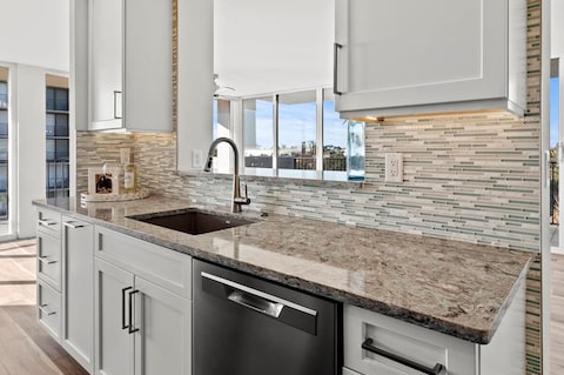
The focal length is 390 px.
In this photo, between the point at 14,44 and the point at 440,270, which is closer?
the point at 440,270

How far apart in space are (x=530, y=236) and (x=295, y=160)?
6257mm

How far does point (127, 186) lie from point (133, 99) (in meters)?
0.60

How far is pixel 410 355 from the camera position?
0.85m

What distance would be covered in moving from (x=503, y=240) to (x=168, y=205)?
186cm

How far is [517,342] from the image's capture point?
3.76 feet

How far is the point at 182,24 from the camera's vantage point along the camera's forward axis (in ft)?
9.23

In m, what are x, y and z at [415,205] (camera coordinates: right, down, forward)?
(0.53, 0.07, 1.51)

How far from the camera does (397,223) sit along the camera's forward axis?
1.56 m

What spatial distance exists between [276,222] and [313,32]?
2811mm

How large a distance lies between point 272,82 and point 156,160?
4215 mm

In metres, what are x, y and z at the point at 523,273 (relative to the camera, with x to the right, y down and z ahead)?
(0.70, 0.25, 1.08)

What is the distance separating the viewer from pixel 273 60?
522 centimetres

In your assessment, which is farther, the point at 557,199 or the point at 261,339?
the point at 557,199

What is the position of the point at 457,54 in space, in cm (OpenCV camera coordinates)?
(51, -39, 109)

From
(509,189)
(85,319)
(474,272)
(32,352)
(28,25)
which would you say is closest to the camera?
(474,272)

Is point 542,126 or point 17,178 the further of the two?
point 17,178

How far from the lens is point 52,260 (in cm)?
246

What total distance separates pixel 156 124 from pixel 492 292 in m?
2.38

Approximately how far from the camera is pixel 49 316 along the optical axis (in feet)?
8.40

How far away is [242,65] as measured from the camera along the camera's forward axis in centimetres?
550

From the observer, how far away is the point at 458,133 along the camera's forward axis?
1.38 metres

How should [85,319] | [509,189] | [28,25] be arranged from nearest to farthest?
[509,189] → [85,319] → [28,25]
